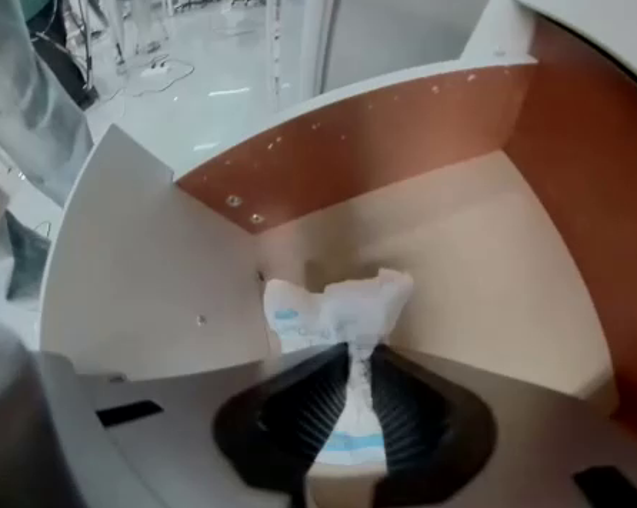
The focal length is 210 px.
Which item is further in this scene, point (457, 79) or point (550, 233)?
point (550, 233)

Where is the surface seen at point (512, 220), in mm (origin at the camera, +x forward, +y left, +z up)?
(140, -167, 28)

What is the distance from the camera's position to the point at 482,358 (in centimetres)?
12.5

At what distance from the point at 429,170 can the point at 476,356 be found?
169mm

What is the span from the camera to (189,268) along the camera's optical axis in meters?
0.147

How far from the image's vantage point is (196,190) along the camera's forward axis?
157 millimetres

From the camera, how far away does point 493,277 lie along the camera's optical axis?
5.39 inches

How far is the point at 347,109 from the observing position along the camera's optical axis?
4.58 inches

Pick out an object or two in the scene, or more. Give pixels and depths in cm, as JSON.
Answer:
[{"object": "drawer floor", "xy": [519, 258], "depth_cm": 13.1}]

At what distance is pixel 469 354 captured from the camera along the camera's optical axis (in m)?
0.130

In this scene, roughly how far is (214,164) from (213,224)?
0.185 feet

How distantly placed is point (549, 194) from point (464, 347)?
0.155 meters

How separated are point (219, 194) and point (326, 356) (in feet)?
0.467

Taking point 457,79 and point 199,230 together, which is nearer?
point 457,79

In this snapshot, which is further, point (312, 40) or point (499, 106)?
point (312, 40)

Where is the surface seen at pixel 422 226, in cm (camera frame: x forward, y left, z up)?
(17.2, -8.9, 2.4)

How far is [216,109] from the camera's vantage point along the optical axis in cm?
40.1

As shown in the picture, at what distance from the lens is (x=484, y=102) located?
10.8cm
